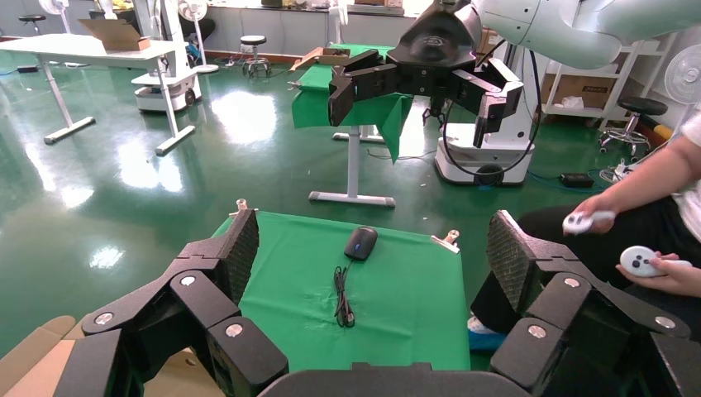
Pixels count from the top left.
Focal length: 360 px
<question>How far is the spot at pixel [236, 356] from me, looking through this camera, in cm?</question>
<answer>It's about 7.9 centimeters away.</answer>
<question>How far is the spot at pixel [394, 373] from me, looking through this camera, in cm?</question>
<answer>It's about 7.2 centimeters away.</answer>
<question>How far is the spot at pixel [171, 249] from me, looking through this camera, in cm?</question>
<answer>It's about 191.8 centimeters away.</answer>
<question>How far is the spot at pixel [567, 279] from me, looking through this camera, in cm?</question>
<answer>It's about 10.5 centimeters away.</answer>
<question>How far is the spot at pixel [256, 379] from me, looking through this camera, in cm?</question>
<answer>It's about 7.3 centimeters away.</answer>
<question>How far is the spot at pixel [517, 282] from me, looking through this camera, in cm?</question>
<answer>It's about 12.8 centimeters away.</answer>
